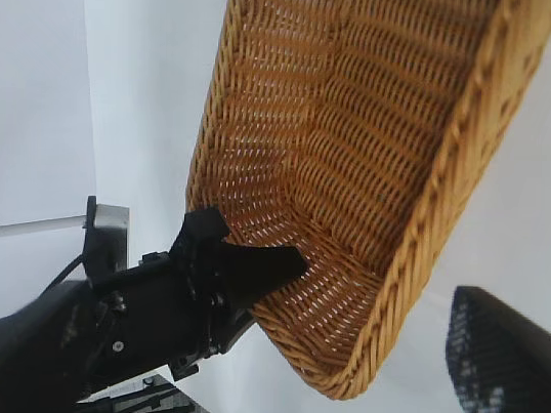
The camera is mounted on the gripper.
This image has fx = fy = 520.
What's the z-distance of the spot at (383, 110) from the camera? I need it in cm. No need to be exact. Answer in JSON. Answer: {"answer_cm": 33}
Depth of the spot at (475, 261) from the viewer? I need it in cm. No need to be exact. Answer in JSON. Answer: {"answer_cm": 30}
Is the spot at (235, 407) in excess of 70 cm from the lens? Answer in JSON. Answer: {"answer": false}
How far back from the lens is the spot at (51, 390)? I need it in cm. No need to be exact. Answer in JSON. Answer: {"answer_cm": 10}
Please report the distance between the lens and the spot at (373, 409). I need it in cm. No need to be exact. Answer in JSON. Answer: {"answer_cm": 38}
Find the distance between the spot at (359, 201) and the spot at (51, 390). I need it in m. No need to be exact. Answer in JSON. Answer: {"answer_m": 0.27}
